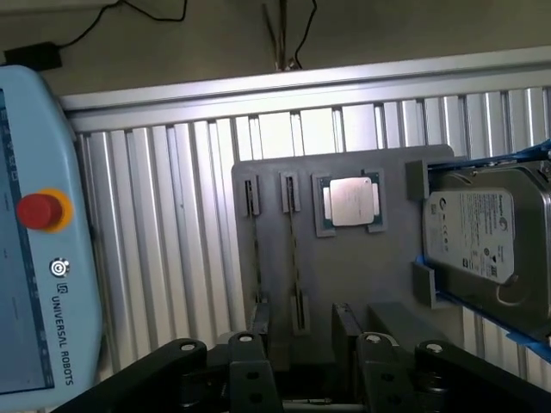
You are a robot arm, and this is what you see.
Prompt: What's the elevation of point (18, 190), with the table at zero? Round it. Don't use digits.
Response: four centimetres

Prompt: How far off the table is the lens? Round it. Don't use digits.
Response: thirty-two centimetres

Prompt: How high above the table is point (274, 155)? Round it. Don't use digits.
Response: zero centimetres

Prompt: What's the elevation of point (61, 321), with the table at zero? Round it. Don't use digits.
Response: four centimetres

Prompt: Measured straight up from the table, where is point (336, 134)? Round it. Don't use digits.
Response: zero centimetres

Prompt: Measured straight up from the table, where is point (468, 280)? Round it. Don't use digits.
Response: eight centimetres

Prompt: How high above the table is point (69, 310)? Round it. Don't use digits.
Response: four centimetres

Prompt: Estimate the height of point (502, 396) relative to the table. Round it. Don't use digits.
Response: twenty-four centimetres

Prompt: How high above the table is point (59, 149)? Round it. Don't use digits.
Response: four centimetres

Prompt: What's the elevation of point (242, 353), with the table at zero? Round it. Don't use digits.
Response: twenty-three centimetres

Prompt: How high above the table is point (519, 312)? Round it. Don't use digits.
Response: thirteen centimetres

